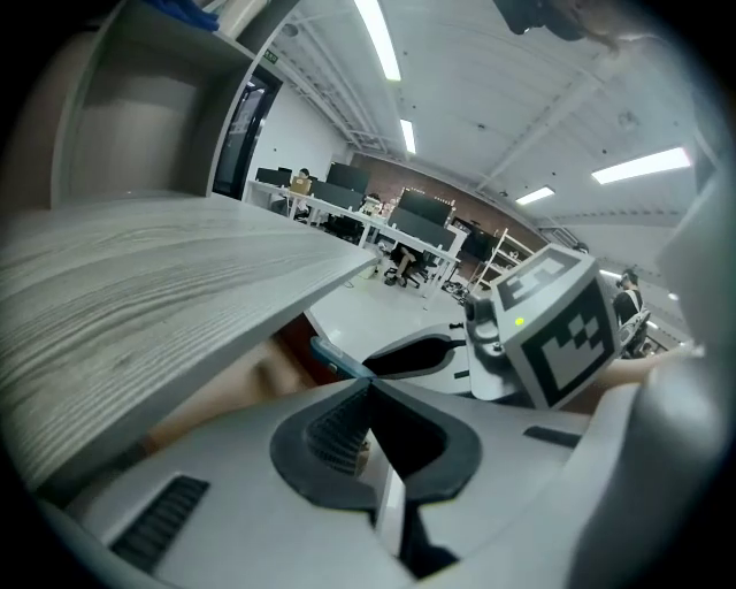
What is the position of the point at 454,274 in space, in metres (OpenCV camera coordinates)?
(2.426, -0.573, 4.441)

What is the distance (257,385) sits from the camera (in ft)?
0.482

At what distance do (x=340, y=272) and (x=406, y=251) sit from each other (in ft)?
7.807

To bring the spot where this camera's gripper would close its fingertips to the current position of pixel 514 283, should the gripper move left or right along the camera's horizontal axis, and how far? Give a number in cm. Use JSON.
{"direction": "right", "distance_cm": 9.2}

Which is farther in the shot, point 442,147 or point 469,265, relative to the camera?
point 469,265

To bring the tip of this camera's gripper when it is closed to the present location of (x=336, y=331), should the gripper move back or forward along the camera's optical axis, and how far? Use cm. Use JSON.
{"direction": "forward", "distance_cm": 108.0}

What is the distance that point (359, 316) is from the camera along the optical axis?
148.7cm

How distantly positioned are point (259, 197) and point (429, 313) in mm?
3571

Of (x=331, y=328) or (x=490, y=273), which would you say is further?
(x=490, y=273)

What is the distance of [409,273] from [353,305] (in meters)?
1.352

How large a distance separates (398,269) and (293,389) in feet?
7.913

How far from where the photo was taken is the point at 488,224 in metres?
3.797

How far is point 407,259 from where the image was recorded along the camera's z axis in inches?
93.17

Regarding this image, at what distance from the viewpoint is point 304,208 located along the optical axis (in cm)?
301.2

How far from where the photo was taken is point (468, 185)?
363.2cm

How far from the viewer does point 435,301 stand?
277.2 centimetres

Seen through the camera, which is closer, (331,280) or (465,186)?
(331,280)

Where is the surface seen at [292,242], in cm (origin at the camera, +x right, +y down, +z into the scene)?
(-7.0, -5.1, 15.5)

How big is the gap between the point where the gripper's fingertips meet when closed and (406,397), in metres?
0.034

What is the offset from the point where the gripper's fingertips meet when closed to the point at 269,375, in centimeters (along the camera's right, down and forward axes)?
(-11.3, 3.4, 5.5)

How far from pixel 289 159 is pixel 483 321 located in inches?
165.99

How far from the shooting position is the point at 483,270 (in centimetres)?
385.8

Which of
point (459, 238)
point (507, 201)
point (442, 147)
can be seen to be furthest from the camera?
point (507, 201)

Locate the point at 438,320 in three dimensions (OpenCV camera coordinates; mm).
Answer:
(956, 333, 2180)

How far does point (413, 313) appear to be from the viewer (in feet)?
6.639

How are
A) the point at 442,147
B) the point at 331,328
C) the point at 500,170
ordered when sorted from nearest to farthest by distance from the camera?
the point at 331,328 < the point at 500,170 < the point at 442,147

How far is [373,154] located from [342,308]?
472.9cm
